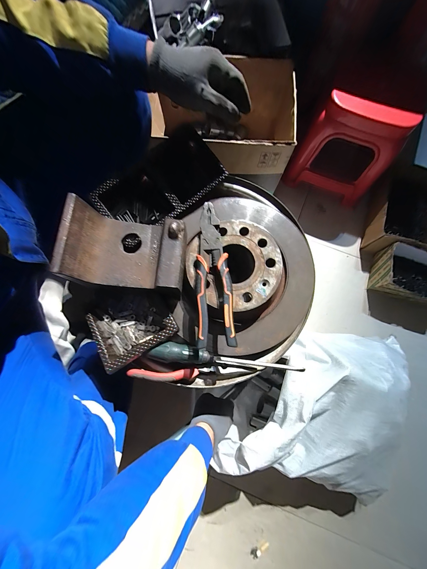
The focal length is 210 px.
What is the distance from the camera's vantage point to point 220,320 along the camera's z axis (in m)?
0.34

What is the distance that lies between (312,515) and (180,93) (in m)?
0.98

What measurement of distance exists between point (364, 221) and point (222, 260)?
615mm

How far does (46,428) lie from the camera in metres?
0.23

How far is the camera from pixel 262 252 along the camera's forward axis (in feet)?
1.06

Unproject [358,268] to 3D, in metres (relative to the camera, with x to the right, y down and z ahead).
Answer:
(0.468, -0.051, 0.680)

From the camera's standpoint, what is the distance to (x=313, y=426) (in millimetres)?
462

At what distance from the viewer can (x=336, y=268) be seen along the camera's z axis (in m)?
0.68

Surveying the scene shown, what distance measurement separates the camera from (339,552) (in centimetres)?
55.5

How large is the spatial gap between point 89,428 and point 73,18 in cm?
47.8

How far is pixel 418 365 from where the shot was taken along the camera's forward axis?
2.119 feet

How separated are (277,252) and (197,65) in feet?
0.86

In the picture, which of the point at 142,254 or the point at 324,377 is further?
the point at 324,377

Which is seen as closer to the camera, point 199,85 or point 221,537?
point 199,85

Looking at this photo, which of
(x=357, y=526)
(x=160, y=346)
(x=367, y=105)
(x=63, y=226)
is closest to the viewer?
(x=63, y=226)

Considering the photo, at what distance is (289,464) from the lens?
45.4 centimetres

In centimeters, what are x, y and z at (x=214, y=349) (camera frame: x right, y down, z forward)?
(0.1, 10.3, 33.2)

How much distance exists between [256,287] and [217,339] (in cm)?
10.4

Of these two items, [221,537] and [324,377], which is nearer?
[324,377]

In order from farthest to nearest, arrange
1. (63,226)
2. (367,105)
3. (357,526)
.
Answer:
(357,526)
(367,105)
(63,226)

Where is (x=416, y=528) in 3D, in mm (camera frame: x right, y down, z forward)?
(553, 667, 575)

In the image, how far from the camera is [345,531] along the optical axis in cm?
55.7

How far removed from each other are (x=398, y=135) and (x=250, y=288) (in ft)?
1.70
